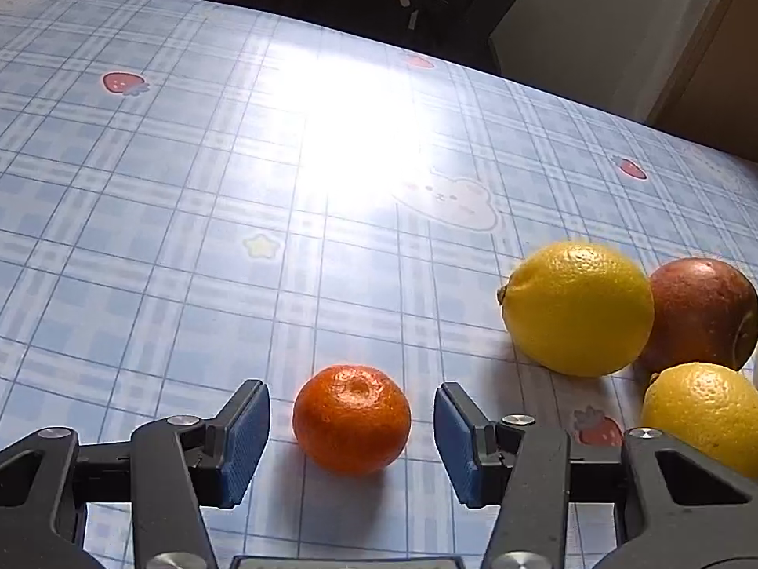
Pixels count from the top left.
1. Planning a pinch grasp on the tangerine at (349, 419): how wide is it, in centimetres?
about 3.6 cm
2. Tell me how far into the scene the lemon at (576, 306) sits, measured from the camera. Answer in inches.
about 8.5 in
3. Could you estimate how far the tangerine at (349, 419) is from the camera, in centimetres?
about 16.2 cm
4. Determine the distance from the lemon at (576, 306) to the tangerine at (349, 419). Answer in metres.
about 0.107 m
